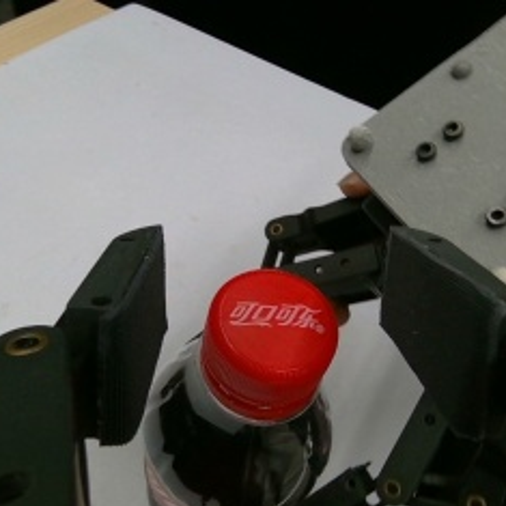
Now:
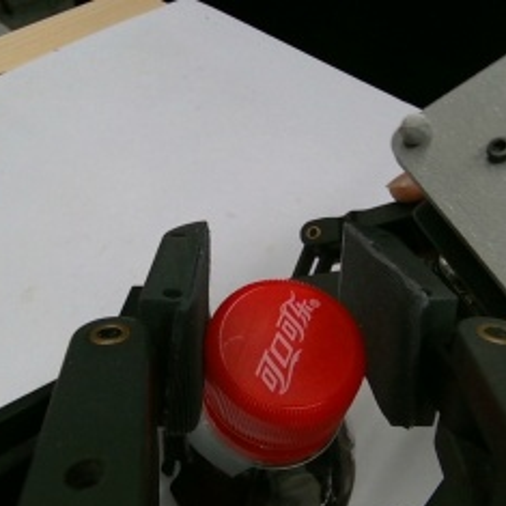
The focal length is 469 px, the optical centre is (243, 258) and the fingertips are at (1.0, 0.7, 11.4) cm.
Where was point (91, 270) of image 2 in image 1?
[63, 281]
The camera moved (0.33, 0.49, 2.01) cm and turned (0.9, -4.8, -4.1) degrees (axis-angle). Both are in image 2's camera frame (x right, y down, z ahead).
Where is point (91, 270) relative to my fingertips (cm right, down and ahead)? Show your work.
In image 1: (63, 281)
Lens distortion: small
Without the rotation = (63, 281) rotated by (-0.9, 4.8, 4.1) degrees = (105, 276)
Shift in x = 105 - 91 = 14 px
Pixels from centre = 105 - 243 = -138 px
Depth = (focal length * move right - pixels from centre * move ahead) / shift = (469 * 0.33 - (-138) * 2.01) / 14 = (154.77 - (-277.38)) / 14 = 432.15 / 14 = 30.9 cm
Right of the camera = (x - centre x) * depth / focal length = (91 - 243) * 30.9 / 469 = -10.0 cm
Down from the camera = (y - centre y) * depth / focal length = (270 - 258) * 30.9 / 469 = 0.8 cm
Offset = (right, down, depth) - fingertips = (-10.0, 0.8, 30.9) - (1.0, 0.7, 11.4) = (-11.0, 0.1, 19.5) cm
If I closed now, would that point be between the fingertips? no
